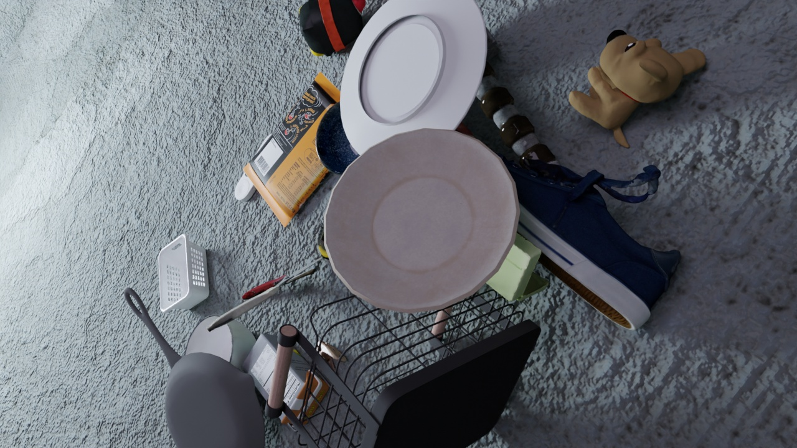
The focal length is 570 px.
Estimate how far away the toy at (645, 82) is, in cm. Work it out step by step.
Endpoints: (696, 48), (619, 145)
True span ≈ 13.4 cm
Span in the image = √((696 − 619)² + (145 − 48)²) = 124 px
Distance from the camera = focal length × true span ÷ span in the image = 570 × 13.4 ÷ 124 = 61.6 cm
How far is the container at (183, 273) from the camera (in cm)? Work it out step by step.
Endpoints: (181, 234), (185, 309)
True span ≈ 13.5 cm
Span in the image = √((185 − 181)² + (309 − 234)²) = 75 px
Distance from the camera = focal length × true span ÷ span in the image = 570 × 13.5 ÷ 75 = 102.6 cm
